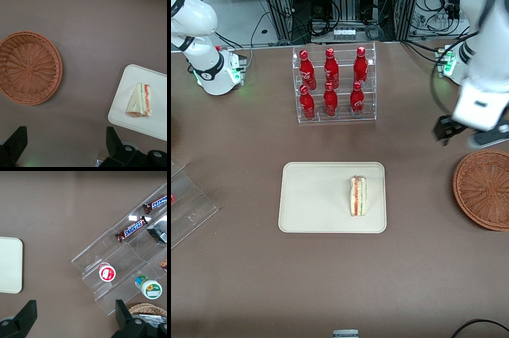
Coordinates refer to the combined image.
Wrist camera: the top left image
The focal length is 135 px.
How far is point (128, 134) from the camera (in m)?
0.59
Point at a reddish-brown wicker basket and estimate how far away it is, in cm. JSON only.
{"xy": [27, 67], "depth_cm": 57.2}
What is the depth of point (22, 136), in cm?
13.6
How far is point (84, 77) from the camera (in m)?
0.57
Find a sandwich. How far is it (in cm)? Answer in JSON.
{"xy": [140, 101], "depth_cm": 49.8}
